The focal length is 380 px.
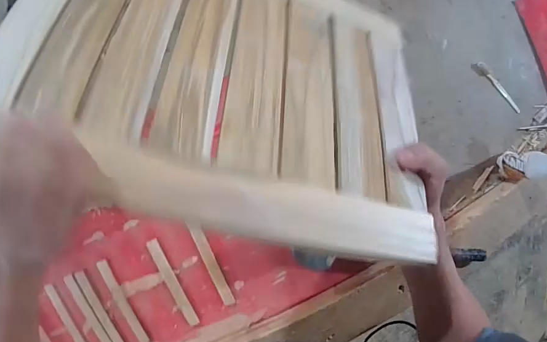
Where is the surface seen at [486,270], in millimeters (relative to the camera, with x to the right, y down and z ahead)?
(992, 470, 1515)

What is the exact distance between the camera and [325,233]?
0.284 m

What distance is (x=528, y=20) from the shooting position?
696 millimetres

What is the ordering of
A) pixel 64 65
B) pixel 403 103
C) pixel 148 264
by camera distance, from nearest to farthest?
pixel 64 65
pixel 403 103
pixel 148 264

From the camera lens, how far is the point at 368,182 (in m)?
0.317

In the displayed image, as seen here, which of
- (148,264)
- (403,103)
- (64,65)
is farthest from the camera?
(148,264)

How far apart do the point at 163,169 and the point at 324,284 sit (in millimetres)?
492

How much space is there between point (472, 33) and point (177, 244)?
0.721 metres

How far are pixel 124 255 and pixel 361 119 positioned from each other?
47.9 centimetres

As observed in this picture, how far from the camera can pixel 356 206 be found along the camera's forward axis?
0.301 m

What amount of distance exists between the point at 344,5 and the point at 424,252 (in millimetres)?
296

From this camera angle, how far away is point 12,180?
17.8cm

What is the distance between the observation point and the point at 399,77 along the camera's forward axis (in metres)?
0.399

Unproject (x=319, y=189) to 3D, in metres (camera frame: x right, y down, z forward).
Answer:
(0.036, 0.014, 0.294)

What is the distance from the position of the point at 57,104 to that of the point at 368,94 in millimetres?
282

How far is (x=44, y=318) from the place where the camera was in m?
0.598

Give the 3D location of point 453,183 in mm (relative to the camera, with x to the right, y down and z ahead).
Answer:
(357, 27, 691)

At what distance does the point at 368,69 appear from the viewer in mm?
384

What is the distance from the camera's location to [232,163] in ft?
0.898

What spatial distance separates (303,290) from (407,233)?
39.2 centimetres

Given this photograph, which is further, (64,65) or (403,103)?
(403,103)
